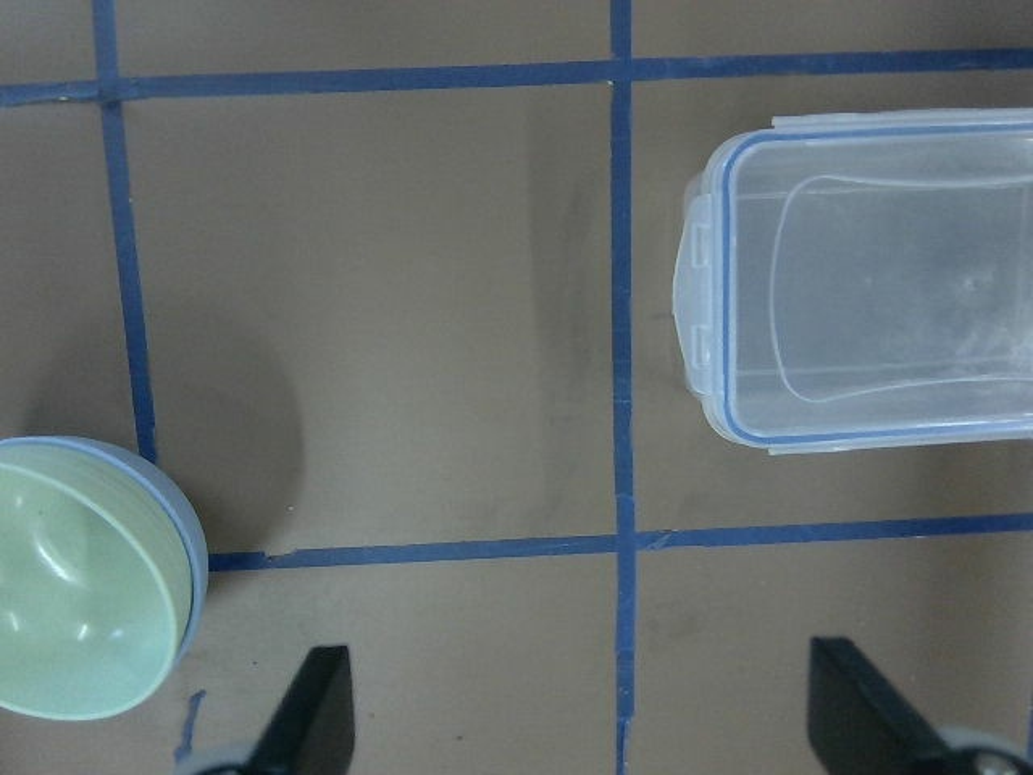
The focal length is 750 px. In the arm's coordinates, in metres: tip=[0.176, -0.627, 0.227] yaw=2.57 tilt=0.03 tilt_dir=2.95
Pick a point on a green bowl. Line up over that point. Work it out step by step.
Green bowl: at (94, 564)
Going straight down, the gripper lands at: (530, 454)
Offset right in the image ≈ -0.228 m
Offset up in the image ≈ -0.050 m
Image right, in the arm's axes = (cos(yaw), sin(yaw)) = (cos(2.57), sin(2.57)) = (-0.841, 0.541)
Image up, in the arm's axes = (-sin(yaw), cos(yaw)) = (-0.541, -0.841)
Move = offset right × image right + offset up × image up = -0.228 × (-0.841, 0.541) + (-0.050) × (-0.541, -0.841) = (0.219, -0.081) m
New position = tip + move = (0.176, -0.627) + (0.219, -0.081) = (0.395, -0.708) m
Length of the move = √(0.219² + (-0.081)²) = 0.233 m
Already lined up (within 0.02 m)? 0.233 ≥ 0.02, so no
